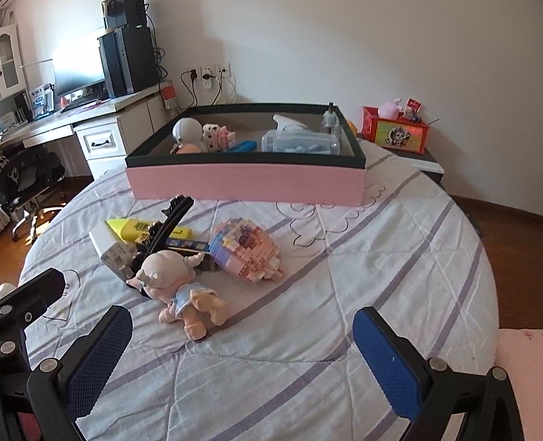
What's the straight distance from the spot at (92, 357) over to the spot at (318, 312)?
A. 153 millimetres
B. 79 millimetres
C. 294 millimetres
A
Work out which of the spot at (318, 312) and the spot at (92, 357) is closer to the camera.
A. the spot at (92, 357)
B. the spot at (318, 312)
A
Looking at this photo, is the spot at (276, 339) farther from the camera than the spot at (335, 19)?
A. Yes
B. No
B
